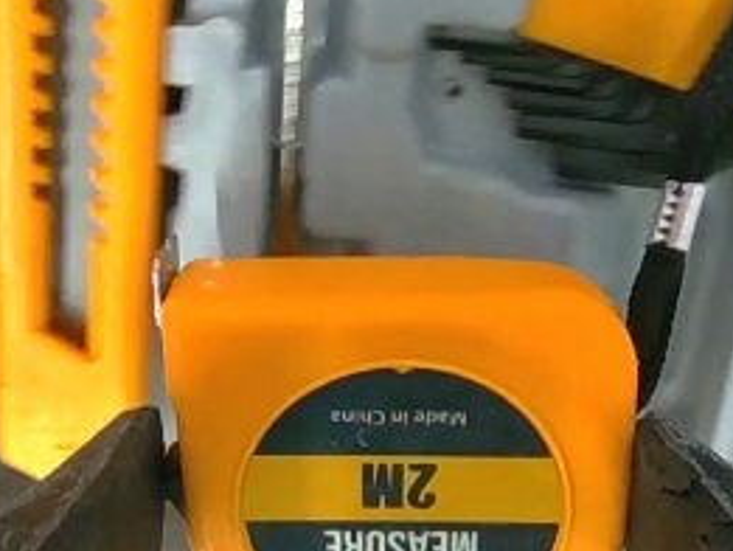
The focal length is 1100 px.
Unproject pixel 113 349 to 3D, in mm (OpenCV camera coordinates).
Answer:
(-36, 11, 158)

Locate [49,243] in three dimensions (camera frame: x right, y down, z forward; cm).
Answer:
(-4.4, -0.4, 15.6)

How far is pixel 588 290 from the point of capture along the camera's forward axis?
0.431ft

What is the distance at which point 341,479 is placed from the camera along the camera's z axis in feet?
0.434

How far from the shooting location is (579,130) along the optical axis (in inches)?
5.94

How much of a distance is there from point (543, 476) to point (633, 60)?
57mm

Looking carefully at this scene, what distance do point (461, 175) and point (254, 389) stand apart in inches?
1.72

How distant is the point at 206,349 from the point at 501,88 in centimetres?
5.5

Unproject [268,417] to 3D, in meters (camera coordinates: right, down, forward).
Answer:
(-0.012, 0.017, 0.131)

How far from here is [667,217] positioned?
0.154 metres

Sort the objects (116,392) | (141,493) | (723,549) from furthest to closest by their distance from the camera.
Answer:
(116,392) > (141,493) > (723,549)

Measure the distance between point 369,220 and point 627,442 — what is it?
0.048 m

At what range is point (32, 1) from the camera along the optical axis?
5.61 inches

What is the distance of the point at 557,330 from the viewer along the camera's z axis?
13.0 cm

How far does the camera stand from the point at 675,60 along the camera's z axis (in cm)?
14.8

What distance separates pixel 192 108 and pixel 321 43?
0.064ft

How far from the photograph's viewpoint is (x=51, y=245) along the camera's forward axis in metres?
0.157

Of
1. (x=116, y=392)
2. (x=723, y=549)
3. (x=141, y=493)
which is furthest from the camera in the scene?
(x=116, y=392)

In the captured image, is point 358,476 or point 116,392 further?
point 116,392

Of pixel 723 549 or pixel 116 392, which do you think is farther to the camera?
pixel 116 392

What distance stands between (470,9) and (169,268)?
0.179 feet

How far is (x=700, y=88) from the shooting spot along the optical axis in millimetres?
147

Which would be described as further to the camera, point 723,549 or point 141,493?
point 141,493
